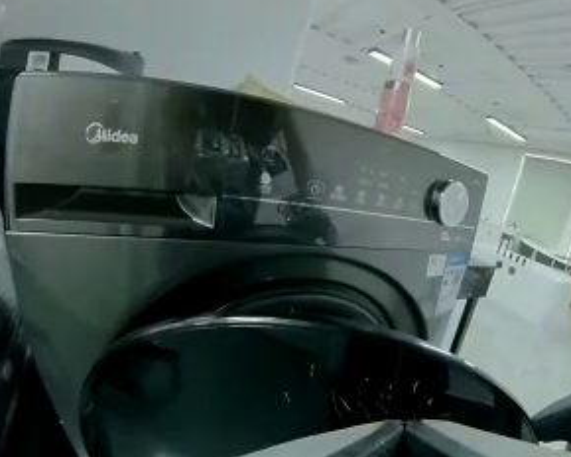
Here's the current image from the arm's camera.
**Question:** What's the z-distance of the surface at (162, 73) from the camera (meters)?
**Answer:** 1.451 meters

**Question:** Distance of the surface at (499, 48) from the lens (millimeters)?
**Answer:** 2499 millimeters

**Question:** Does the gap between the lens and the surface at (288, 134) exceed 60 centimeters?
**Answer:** no

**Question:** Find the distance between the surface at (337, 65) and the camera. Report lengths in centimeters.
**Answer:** 456.5 centimeters

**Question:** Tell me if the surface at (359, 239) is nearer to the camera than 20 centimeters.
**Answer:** no

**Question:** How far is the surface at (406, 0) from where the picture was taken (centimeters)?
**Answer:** 245.1 centimeters

